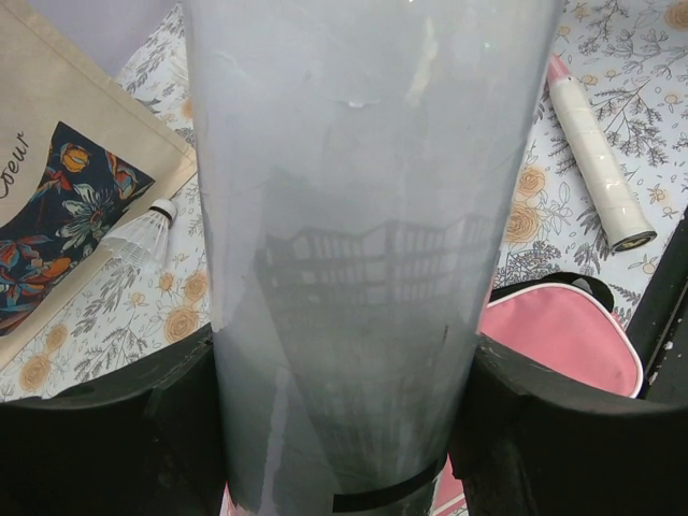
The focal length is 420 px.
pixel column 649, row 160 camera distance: 0.343 metres.
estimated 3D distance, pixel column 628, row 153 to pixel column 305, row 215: 0.387 metres.
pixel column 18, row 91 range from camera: 0.313 metres.
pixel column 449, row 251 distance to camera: 0.070 metres.
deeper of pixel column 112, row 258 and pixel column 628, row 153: Pixel column 112, row 258.
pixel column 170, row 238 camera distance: 0.462 metres.
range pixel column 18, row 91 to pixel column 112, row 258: 0.205 metres.
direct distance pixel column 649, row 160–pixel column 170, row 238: 0.465 metres.
